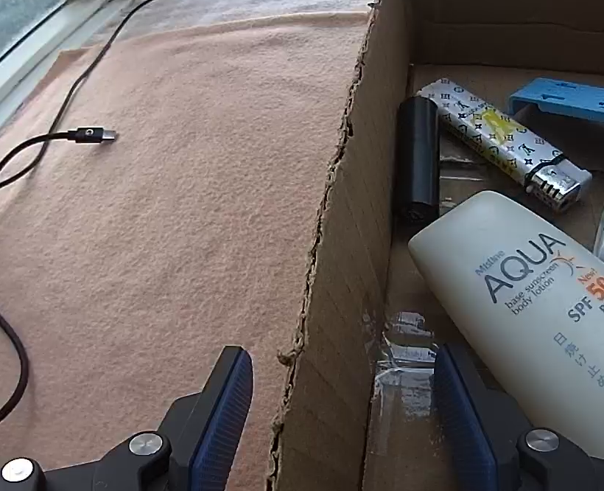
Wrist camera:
Prompt: What's the additional depth of pixel (342, 106) compared with pixel (516, 360)?
A) 7 inches
B) 5 inches
C) 3 inches
Response: B

Prompt: Is pixel (133, 483) less than 1.4 inches out from the lens?
A) No
B) Yes
Response: A

Prompt: From the camera's point of view, how much farther is pixel (163, 34) than pixel (100, 106)?
A) 8 inches
B) 2 inches
C) 4 inches
D) 16 inches
Response: B

Prompt: So how far away from us is pixel (476, 220) in this picture?
A) 5 inches
B) 2 inches
Response: A

Prompt: Give me the range from the camera to pixel (3, 438).
A) 4 inches
B) 6 inches
C) 9 inches
Response: B

